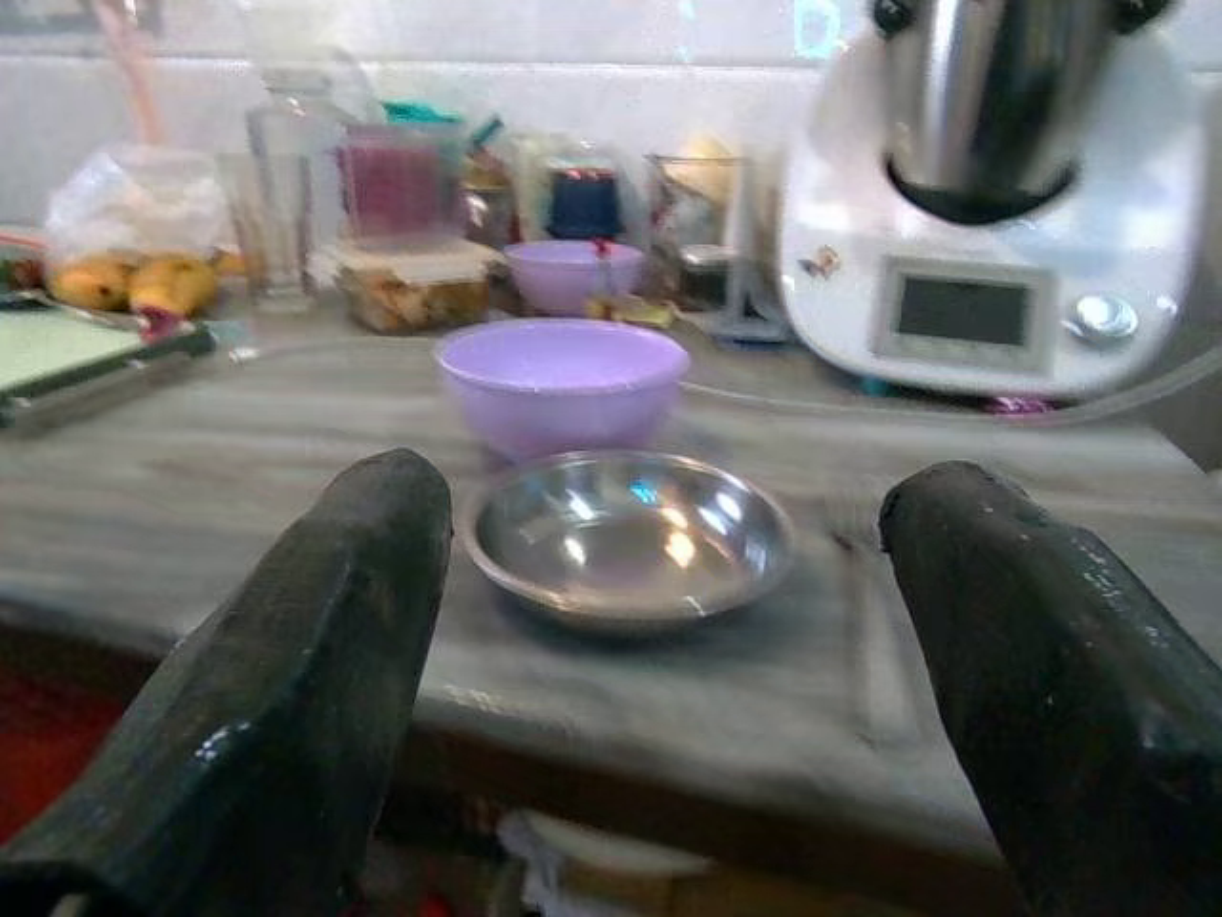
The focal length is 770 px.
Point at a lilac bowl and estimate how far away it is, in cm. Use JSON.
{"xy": [579, 362], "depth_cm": 50.0}
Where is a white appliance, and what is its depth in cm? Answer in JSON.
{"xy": [1054, 300], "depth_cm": 55.5}
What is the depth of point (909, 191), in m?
0.623
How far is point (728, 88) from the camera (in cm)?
82.2
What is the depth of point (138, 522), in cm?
37.7
